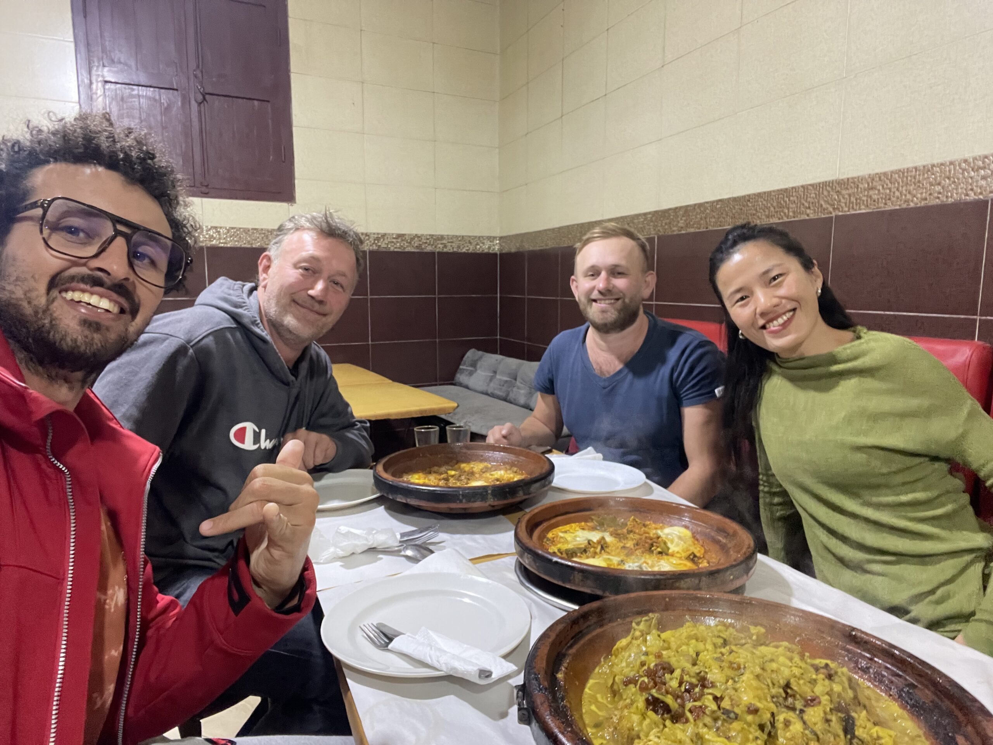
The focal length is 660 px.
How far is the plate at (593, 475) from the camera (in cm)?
151.4
